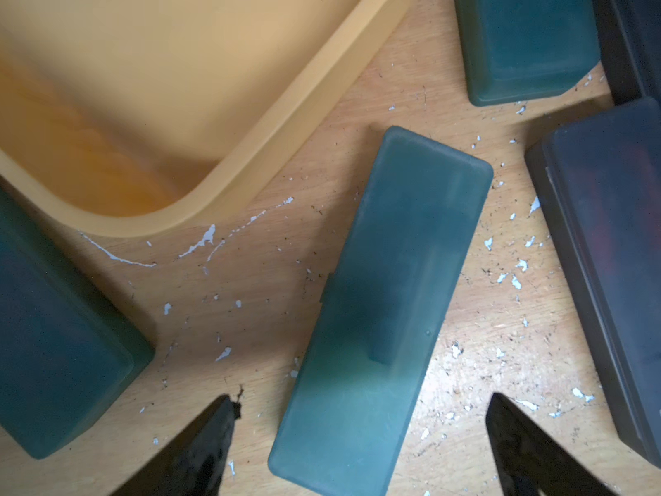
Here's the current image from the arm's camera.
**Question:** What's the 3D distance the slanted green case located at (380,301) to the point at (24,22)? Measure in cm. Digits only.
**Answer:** 26.9

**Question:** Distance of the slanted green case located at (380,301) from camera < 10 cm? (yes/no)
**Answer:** No.

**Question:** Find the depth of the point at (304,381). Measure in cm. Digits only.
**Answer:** 15.5

